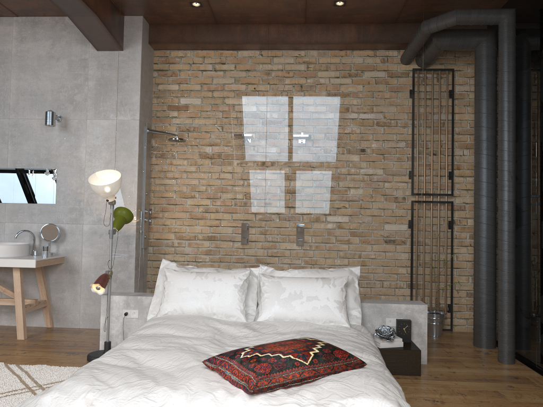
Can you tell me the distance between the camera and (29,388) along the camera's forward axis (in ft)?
10.5

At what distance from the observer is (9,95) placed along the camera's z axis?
513 cm

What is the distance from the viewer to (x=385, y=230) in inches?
166

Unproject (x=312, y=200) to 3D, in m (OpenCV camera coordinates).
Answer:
(0.37, -0.03, 4.27)

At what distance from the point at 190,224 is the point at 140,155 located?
797 mm

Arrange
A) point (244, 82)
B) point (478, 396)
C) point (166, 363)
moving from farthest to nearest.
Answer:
point (244, 82)
point (478, 396)
point (166, 363)

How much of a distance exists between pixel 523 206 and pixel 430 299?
1484 millimetres

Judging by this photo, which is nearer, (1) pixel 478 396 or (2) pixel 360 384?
(2) pixel 360 384

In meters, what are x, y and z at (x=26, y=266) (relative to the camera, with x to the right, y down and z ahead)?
(-2.32, 0.60, 4.46)

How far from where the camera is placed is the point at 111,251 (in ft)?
13.1

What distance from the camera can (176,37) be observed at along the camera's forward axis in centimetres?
440

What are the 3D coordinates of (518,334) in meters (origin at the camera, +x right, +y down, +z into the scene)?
(2.22, 1.18, 4.23)

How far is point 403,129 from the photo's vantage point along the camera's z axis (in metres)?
4.25

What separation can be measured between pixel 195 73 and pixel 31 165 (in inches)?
85.7

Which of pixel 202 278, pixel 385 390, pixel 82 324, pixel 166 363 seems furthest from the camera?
pixel 82 324

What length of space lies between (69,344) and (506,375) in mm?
3770

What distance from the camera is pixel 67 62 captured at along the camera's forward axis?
511 centimetres

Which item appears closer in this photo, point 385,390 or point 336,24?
point 385,390

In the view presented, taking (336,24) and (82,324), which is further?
(82,324)

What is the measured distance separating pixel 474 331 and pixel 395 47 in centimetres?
281

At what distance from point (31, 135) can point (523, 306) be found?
519 cm

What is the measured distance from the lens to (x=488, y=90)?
4572 mm

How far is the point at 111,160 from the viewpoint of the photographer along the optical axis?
504 cm
